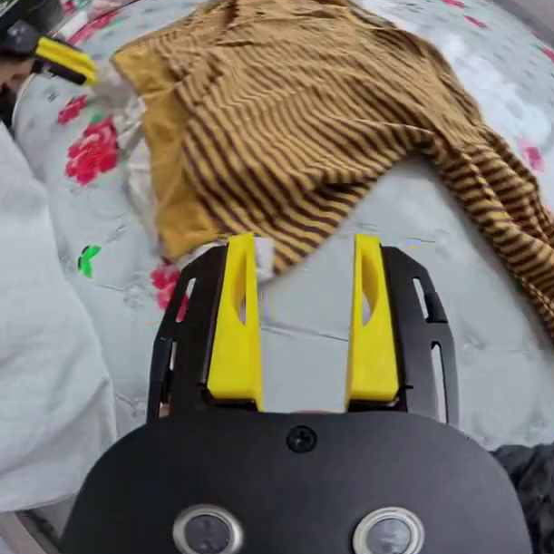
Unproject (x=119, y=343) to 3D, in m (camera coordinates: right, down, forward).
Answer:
(-0.141, 0.062, 0.203)

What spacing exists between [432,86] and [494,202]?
0.185m

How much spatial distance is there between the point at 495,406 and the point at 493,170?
0.852 feet

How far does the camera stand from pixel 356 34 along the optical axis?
10.41 inches

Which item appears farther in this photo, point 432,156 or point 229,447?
point 432,156

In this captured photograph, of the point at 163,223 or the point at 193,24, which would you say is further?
the point at 193,24

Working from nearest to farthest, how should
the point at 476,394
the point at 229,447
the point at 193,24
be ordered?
the point at 229,447 → the point at 476,394 → the point at 193,24

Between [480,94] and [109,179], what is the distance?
54.0 cm

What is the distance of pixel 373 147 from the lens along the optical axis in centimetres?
22.5

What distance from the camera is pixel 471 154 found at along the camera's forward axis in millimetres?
219

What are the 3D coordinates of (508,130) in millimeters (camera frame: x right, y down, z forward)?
(349, -208, 239)

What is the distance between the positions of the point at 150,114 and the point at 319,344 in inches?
12.03

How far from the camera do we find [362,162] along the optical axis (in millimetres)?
223

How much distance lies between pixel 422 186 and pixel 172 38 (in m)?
0.441

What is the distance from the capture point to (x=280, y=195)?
0.690 feet

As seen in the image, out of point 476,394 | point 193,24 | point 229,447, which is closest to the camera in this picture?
point 229,447

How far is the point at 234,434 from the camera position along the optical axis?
0.050 metres

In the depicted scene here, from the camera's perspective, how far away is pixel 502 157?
0.219 m

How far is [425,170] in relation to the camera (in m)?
0.230

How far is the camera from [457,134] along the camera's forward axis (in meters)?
0.224

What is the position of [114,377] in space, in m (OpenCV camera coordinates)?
(-0.146, 0.094, 0.197)

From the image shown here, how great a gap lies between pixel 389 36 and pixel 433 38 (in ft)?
0.481
